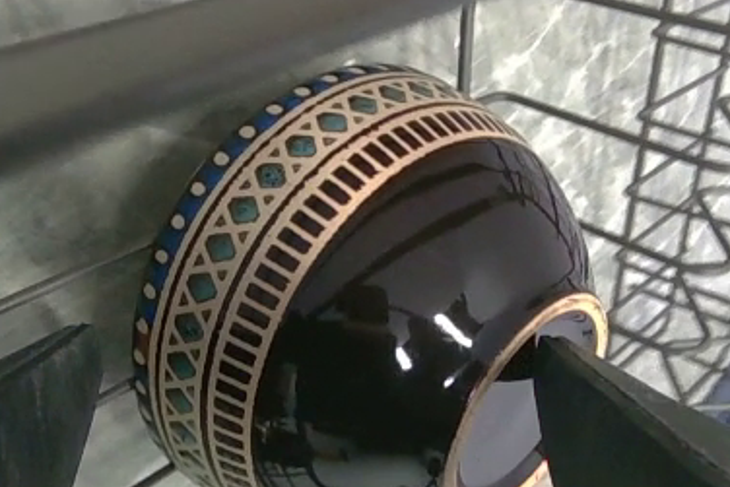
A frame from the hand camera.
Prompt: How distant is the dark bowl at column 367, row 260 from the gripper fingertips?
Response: 2.5 cm.

